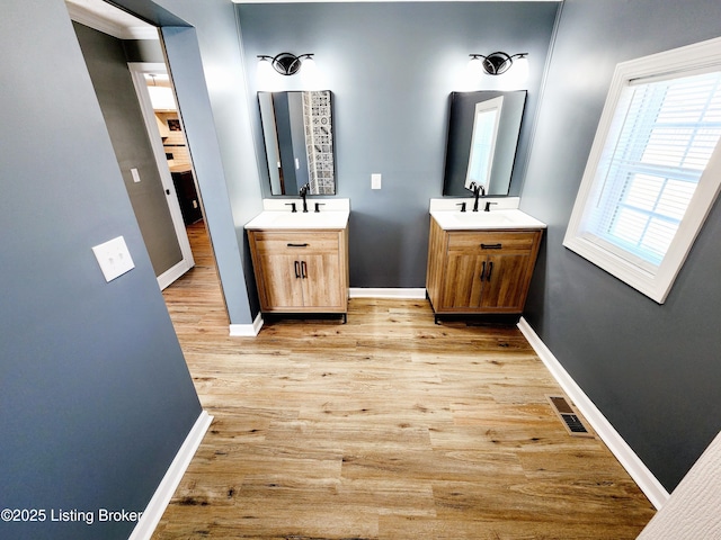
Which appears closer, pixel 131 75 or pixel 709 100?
pixel 709 100

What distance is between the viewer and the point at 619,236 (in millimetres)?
1539

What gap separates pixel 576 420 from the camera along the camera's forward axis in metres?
1.64

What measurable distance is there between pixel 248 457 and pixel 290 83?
2.53 metres

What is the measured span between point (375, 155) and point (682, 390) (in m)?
2.25

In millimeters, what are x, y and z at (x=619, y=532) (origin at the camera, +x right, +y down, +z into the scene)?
(1080, 1099, 1173)

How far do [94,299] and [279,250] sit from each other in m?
1.30

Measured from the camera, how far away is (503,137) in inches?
89.7

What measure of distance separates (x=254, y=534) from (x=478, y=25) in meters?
3.27

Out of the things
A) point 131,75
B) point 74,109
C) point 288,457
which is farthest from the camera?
point 131,75

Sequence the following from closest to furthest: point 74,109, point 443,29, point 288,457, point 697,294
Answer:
point 74,109 < point 697,294 < point 288,457 < point 443,29

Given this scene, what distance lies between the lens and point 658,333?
1266mm

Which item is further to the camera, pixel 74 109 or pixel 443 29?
pixel 443 29

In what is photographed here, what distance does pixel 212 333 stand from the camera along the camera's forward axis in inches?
94.6

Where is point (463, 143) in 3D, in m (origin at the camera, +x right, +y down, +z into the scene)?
(0.85, -1.04, 2.31)

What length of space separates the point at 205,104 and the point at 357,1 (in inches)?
51.3

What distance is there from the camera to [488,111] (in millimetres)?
2229

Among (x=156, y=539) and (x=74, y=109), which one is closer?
(x=74, y=109)

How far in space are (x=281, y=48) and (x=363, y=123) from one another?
0.79 m

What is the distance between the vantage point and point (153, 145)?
114 inches

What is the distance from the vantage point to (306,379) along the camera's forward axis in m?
1.95

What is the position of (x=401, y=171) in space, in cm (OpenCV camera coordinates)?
(35, -85, 242)

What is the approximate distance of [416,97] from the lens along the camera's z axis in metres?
2.21
